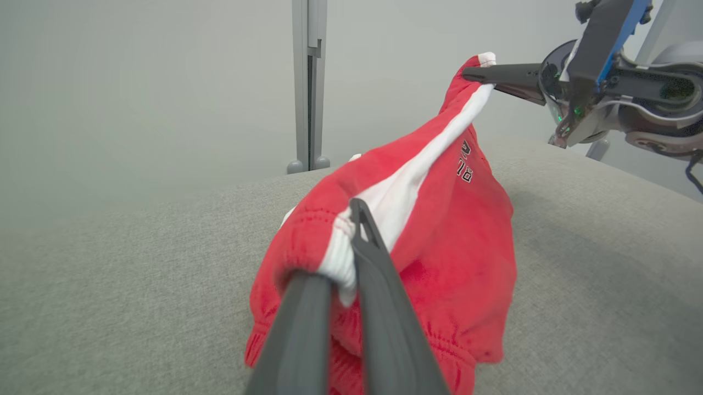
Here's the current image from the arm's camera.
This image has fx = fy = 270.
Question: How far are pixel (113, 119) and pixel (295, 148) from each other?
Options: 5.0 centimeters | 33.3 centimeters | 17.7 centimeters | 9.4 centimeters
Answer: 33.3 centimeters

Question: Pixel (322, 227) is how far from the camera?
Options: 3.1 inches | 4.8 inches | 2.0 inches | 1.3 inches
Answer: 3.1 inches

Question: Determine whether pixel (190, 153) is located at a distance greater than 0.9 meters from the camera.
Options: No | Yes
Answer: No

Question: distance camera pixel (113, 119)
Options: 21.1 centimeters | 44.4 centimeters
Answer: 44.4 centimeters

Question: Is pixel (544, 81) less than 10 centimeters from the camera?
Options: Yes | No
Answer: No

